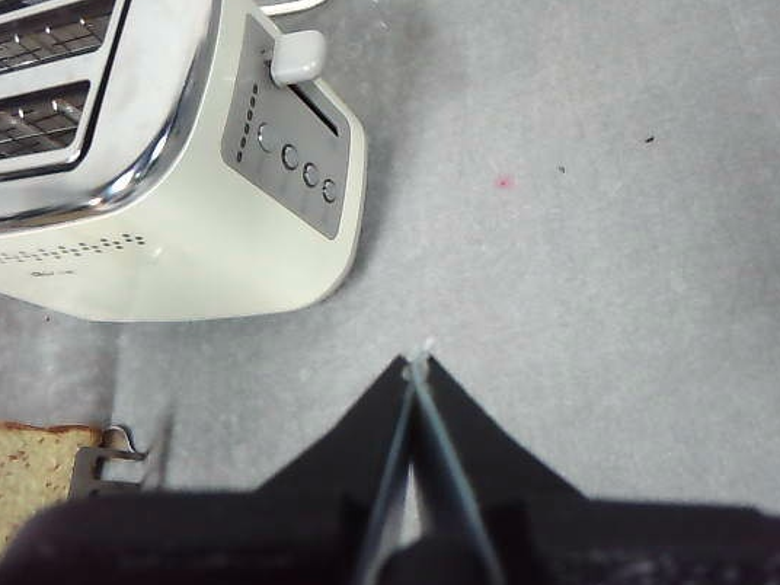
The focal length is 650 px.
Question: what's the side-to-side gap from the fingers to the button
Reply in plain English.
Answer: My estimate is 6.2 centimeters left.

Question: How far away from the viewer does the button sit? Reply in plain English.
Answer: 32.6 centimeters, roughly.

Question: What up/down adjustment of the end effector, in its own frame, centers it on the button? Reply in plain English.
Answer: Jog 4.0 centimeters up.

